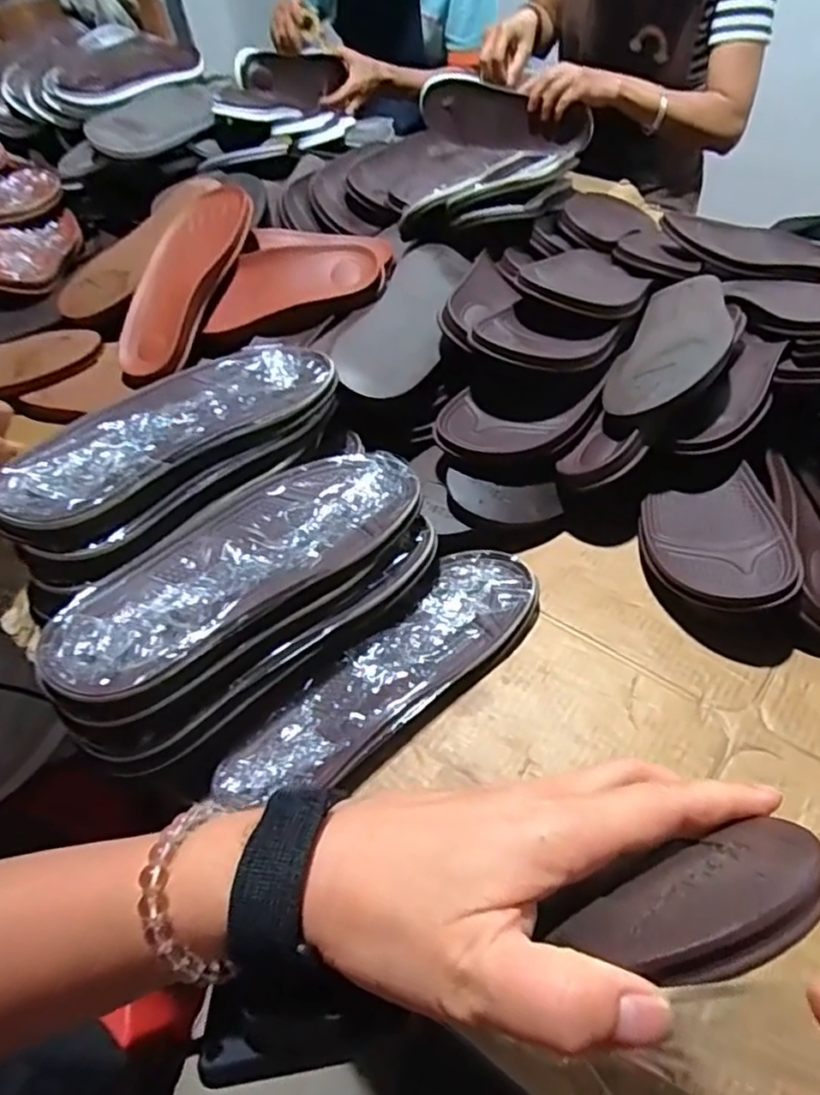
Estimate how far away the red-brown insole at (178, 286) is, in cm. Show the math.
Edges: (231, 185), (129, 387)
True size ≈ 24.2 cm
Size in pixels = sqrt((231 - 129)^2 + (387 - 185)^2) = 226 px
Focal length ≈ 650 px
Distance = focal length * true size / size in pixels = 650 * 24.2 / 226 = 69.6 cm
